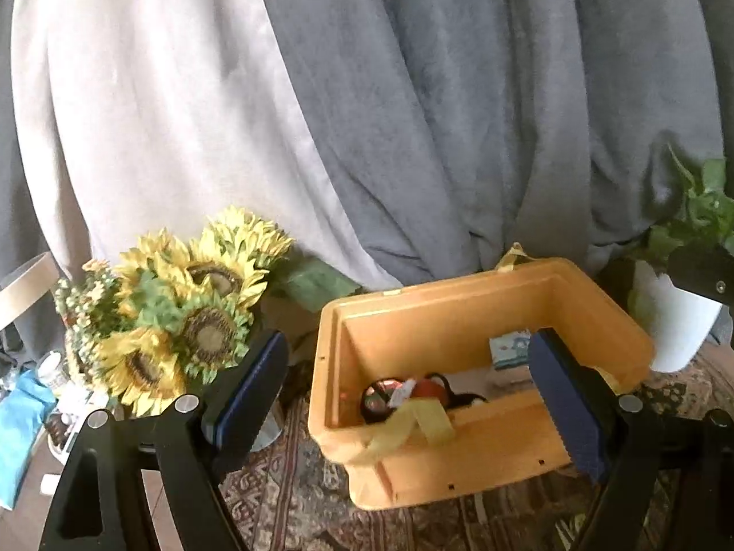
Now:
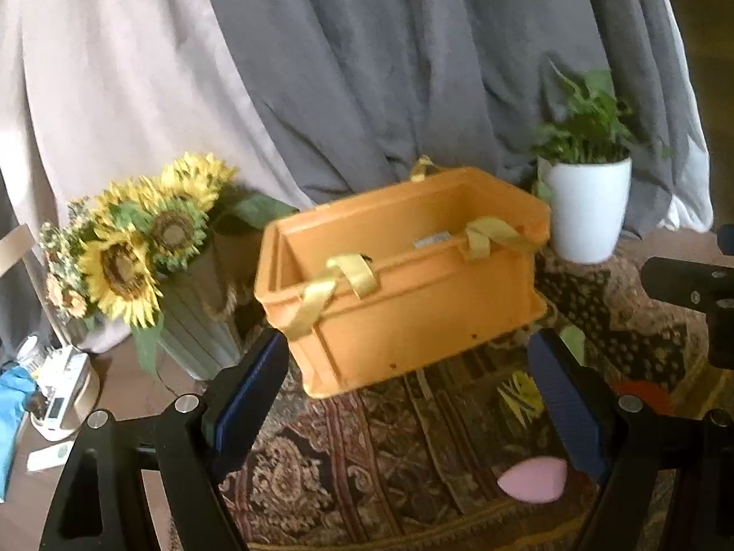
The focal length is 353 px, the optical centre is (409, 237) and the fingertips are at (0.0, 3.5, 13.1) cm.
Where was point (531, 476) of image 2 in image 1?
out of view
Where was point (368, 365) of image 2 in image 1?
[424, 484]
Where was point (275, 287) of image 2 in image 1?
[331, 419]
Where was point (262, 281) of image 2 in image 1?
[316, 407]
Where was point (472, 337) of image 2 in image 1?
[539, 463]
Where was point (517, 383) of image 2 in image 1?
[577, 523]
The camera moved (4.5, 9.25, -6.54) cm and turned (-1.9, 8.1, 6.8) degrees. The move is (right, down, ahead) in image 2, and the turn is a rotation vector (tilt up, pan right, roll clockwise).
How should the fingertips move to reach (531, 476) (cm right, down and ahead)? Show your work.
In image 1: out of view, so can't triangulate
Estimated depth: about 20.9 cm
Right of the camera: about 9.2 cm
Down from the camera: about 17.9 cm
Offset = (right, down, depth) - fingertips = (9.2, 17.9, 20.9) - (0.0, 3.5, 13.1) = (9.2, 14.4, 7.8) cm
Would the fingertips close on that exact spot? no
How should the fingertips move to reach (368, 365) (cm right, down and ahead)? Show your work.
In image 1: (424, 484)
Lens distortion: too large to triangulate
Estimated depth: about 35.6 cm
Right of the camera: about -4.4 cm
Down from the camera: about 13.6 cm
Offset = (right, down, depth) - fingertips = (-4.4, 13.6, 35.6) - (0.0, 3.5, 13.1) = (-4.4, 10.1, 22.5) cm
Would the fingertips close on that exact spot? no
